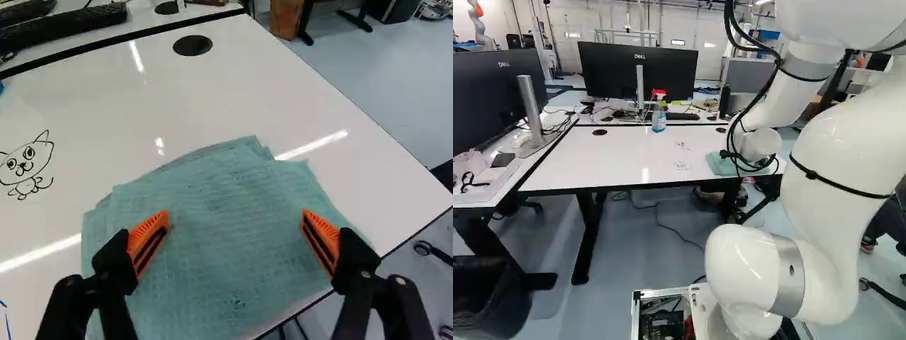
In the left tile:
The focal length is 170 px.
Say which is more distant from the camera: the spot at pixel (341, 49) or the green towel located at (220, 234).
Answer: the spot at pixel (341, 49)
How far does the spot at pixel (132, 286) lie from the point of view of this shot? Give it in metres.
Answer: 0.119 metres
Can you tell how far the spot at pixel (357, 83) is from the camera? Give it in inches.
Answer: 60.6 inches
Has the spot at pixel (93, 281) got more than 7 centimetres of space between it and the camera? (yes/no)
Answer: yes
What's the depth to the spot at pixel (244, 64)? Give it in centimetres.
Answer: 34.8 centimetres
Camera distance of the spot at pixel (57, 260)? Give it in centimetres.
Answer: 17.9 centimetres
